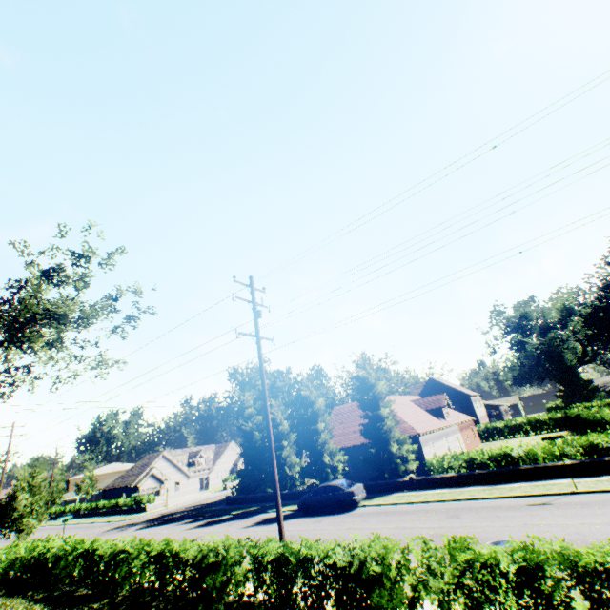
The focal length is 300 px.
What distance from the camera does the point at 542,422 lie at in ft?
138

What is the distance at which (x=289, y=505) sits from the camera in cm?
2462

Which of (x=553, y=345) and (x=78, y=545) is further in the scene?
(x=553, y=345)

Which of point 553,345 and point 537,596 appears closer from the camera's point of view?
point 537,596

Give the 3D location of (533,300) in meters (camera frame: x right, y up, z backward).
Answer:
(55.90, 1.05, -74.69)

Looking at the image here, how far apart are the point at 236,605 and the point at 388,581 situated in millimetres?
6031

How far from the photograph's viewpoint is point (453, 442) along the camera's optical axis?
33.2 meters

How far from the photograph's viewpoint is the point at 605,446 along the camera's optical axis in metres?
17.0

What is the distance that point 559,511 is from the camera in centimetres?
1253

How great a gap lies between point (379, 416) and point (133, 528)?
1007 inches

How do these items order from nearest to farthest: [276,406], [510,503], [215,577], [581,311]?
[215,577], [510,503], [276,406], [581,311]

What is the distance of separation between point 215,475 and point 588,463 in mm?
59171

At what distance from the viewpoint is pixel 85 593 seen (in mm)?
13812

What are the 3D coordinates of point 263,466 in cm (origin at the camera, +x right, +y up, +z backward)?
(-425, -1655, -3125)

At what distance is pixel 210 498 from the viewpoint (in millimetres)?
40625

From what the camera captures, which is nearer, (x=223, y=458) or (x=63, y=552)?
(x=63, y=552)

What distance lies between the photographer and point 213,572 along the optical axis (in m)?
10.0

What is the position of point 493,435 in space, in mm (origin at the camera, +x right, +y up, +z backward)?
(27947, -19315, -45281)

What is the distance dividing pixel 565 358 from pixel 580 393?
27.5 ft

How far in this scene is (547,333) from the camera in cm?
6700

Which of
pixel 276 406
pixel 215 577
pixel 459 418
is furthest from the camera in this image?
pixel 459 418

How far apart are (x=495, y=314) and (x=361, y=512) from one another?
74.8 meters

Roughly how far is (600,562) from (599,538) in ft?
23.4
